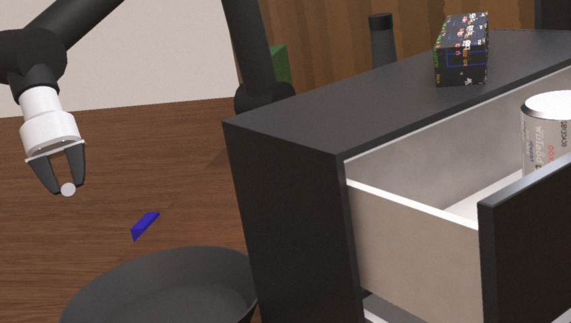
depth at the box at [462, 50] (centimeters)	58
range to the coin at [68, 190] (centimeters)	90
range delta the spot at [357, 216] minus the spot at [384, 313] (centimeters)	-9
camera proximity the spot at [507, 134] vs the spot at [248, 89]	spot at [507, 134]
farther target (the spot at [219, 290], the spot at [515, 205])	spot at [219, 290]
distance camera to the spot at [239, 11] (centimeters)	115
